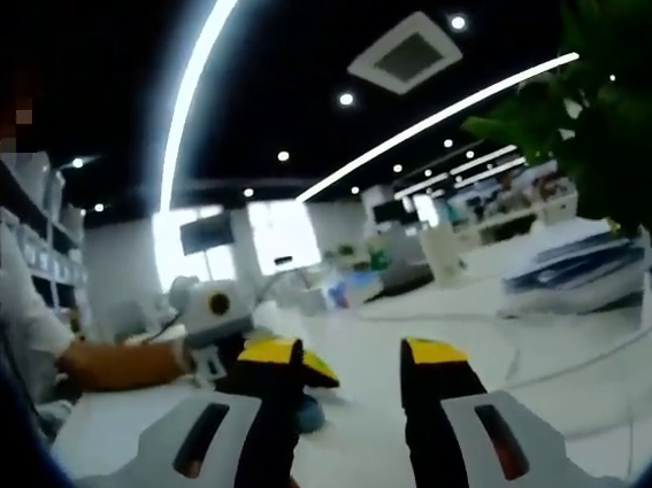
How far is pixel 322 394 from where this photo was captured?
0.202 metres

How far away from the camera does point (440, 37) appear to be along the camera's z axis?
1.508 metres

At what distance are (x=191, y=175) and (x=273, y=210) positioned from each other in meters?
2.087

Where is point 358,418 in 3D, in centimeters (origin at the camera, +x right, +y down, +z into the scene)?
(2.1, 13.3, 15.0)

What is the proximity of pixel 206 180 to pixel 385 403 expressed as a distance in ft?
14.581

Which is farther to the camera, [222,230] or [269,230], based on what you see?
[269,230]

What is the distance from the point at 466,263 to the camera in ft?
2.035

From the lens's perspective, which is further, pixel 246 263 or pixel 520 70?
pixel 246 263

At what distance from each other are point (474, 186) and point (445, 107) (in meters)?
2.023

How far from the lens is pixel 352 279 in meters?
0.581

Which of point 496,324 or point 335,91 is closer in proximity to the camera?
point 496,324

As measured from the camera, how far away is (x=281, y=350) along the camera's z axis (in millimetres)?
101

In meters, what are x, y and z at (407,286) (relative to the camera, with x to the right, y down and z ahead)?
(0.191, 0.102, 0.549)

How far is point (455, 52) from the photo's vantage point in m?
1.711

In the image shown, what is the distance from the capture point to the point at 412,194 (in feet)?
15.968

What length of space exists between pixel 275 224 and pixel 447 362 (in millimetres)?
5299

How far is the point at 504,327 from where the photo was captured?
0.639 ft

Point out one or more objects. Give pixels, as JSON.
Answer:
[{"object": "forearm", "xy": [121, 364]}]
